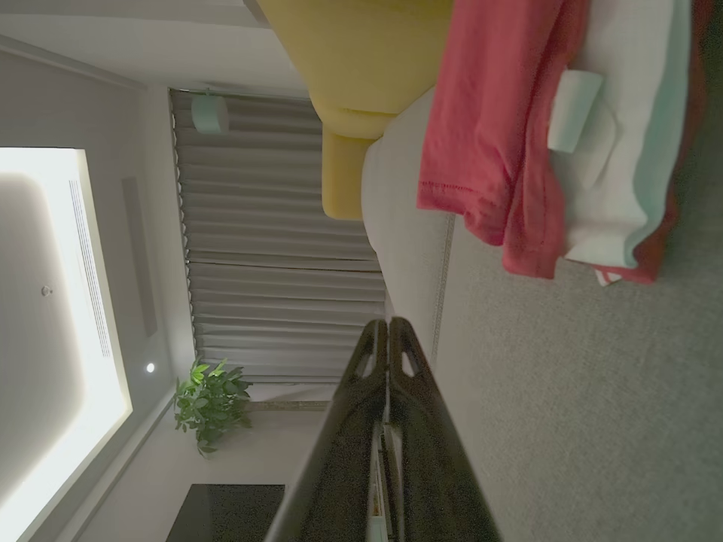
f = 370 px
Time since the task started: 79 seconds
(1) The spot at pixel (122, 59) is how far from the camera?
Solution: 2.36 m.
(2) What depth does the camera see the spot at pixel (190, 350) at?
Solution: 4.03 m.
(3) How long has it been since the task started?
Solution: It has been 79 seconds since the task started.
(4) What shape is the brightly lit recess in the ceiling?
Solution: The lit ceiling recess is rectangular.
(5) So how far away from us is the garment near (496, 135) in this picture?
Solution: 0.15 m.
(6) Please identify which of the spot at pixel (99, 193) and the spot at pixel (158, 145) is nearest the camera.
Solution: The spot at pixel (99, 193).
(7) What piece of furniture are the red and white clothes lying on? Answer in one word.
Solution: sofa
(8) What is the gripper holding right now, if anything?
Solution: nothing
